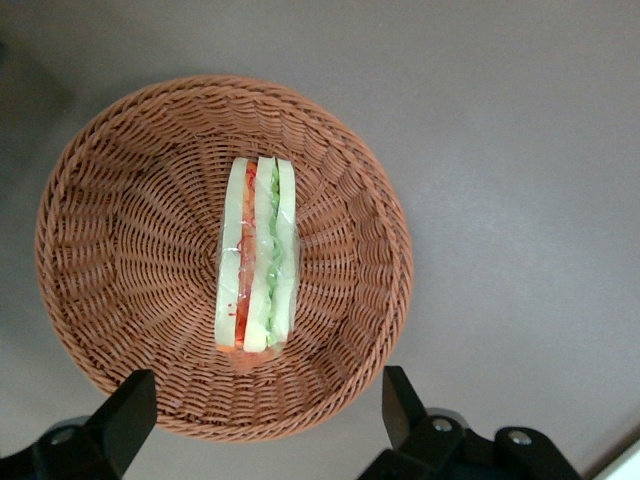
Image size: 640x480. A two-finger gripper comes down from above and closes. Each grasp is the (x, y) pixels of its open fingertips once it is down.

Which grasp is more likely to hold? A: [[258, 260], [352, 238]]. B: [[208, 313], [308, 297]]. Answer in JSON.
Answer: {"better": "B", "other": "finger_hits_object"}

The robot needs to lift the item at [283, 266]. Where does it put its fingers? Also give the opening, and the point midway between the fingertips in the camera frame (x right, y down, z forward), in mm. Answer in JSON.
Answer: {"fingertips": [[199, 276], [315, 318]], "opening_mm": 78, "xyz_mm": [-41, 33, 243]}

